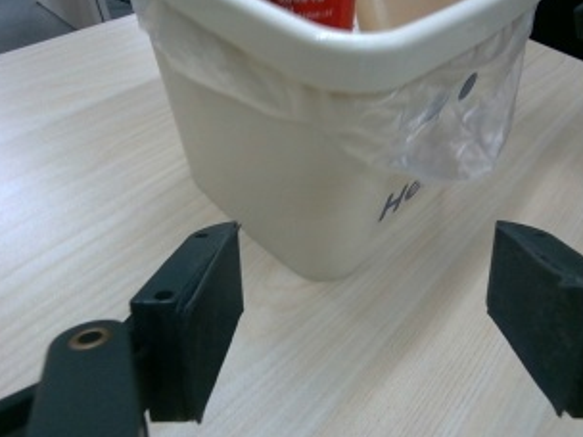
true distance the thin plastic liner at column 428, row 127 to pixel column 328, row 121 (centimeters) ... 4.7
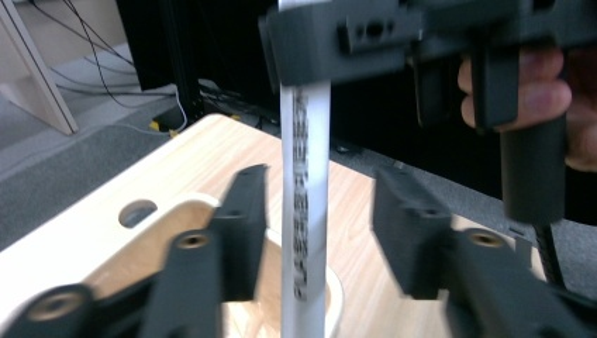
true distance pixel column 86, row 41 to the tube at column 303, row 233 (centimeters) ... 177.5
